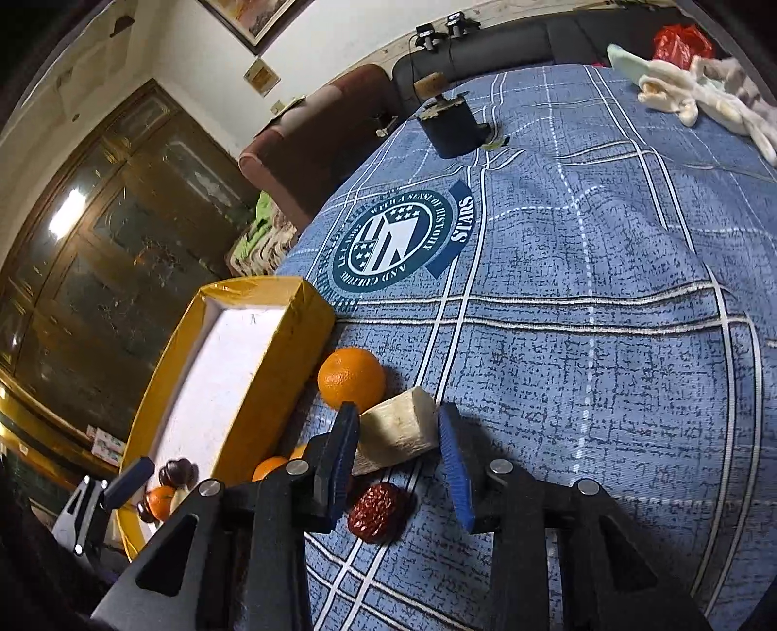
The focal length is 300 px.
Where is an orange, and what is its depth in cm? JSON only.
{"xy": [350, 379], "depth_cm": 14.0}
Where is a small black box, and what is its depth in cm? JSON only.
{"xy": [448, 126], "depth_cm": 23.8}
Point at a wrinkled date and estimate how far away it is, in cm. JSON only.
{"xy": [379, 509], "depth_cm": 10.8}
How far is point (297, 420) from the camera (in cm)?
18.1
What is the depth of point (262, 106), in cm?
172.1
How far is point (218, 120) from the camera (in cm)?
196.2
